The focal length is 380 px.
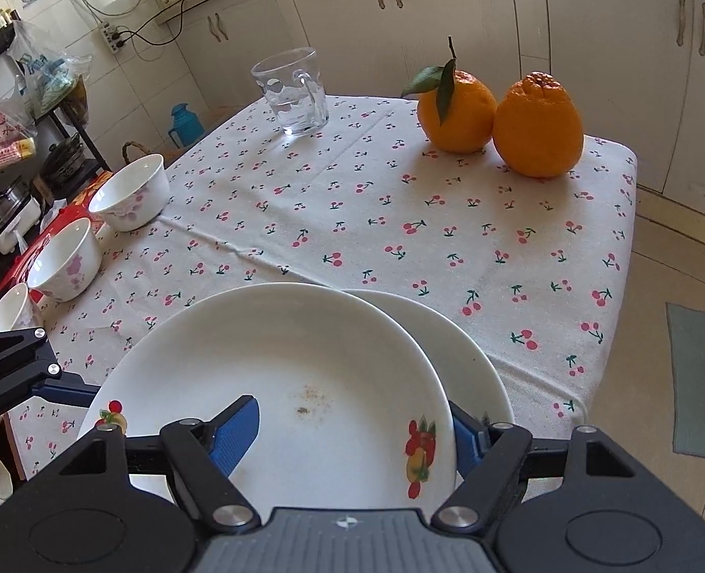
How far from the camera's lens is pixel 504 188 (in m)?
0.305

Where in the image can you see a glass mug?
(293, 93)

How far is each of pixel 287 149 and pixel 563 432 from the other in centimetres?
40.6

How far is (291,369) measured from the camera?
0.167m

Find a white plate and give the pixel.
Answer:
[283,365]

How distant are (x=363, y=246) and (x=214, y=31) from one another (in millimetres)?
1655

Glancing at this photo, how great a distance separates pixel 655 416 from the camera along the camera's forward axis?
1.914 ft

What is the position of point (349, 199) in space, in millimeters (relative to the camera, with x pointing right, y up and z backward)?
(-3, 79, -340)

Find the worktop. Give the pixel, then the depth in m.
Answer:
[462,211], 0.297 m

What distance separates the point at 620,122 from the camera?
0.775 meters

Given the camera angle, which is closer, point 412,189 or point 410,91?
point 410,91

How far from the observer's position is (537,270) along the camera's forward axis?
0.243 meters

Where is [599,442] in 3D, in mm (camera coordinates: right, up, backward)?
(60, -36, -72)

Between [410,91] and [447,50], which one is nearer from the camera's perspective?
[410,91]

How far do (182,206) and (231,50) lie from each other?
142.1cm

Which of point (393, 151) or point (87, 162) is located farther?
point (87, 162)

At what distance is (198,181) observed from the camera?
445 mm

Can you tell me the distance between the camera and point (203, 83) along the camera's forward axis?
5.599 ft

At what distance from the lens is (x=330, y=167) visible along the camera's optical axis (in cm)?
38.2

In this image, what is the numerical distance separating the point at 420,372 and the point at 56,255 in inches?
18.96
